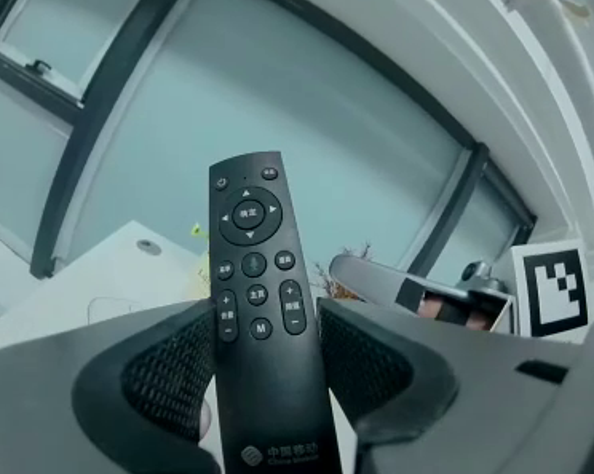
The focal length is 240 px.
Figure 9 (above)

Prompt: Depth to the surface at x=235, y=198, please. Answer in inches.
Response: 4.3 inches

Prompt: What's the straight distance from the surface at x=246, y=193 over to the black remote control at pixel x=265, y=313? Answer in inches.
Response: 2.1 inches

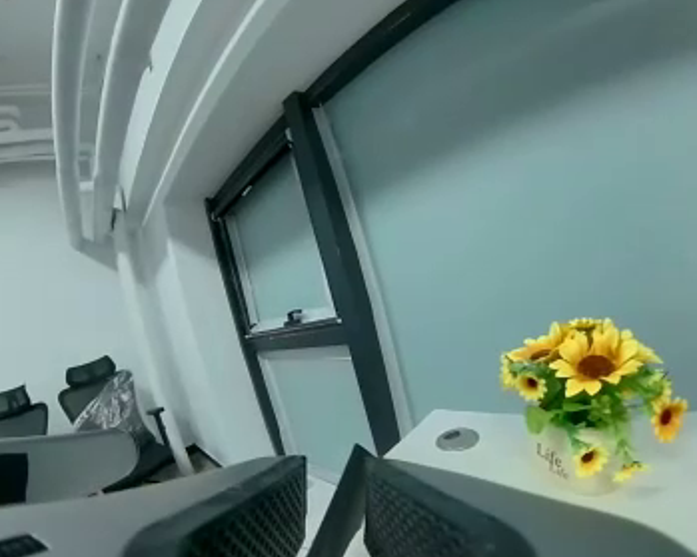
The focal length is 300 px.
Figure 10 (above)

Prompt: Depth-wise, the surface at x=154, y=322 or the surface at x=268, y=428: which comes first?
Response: the surface at x=268, y=428

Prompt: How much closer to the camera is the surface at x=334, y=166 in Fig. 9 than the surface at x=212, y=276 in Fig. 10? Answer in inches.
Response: 25.1 inches

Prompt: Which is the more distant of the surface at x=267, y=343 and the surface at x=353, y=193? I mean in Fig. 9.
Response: the surface at x=353, y=193

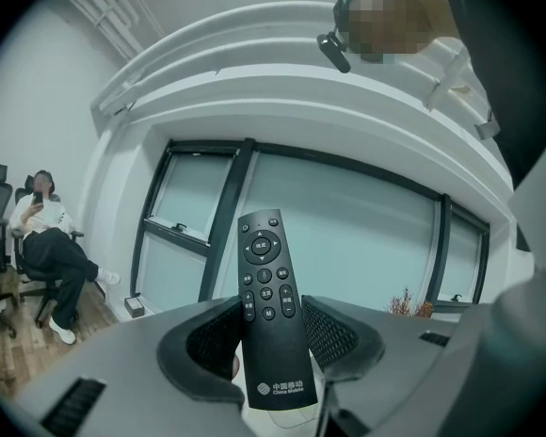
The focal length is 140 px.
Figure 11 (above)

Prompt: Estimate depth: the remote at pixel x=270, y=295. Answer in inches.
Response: 3.9 inches

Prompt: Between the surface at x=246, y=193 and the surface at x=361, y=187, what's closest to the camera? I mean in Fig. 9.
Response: the surface at x=246, y=193

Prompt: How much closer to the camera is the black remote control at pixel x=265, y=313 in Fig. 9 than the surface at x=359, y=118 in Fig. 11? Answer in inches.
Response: 21.0 inches

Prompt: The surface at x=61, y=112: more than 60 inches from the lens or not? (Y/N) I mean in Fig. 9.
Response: N

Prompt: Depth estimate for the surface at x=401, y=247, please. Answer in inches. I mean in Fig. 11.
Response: 30.7 inches

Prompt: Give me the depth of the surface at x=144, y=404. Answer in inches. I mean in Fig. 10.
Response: 77.8 inches

